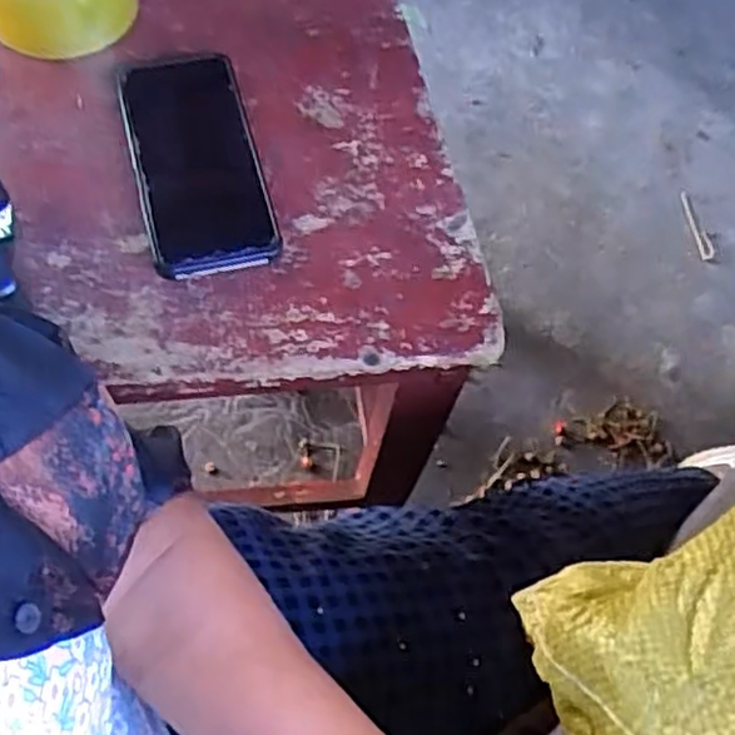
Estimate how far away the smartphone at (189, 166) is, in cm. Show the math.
Edges: (171, 59), (220, 273)
Real size across the view ≈ 14.2 cm
Apparent size = sqrt((220 - 171)^2 + (273 - 59)^2) = 220 px
Focal length ≈ 830 px
Depth = focal length * real size / apparent size = 830 * 14.2 / 220 = 53.6 cm
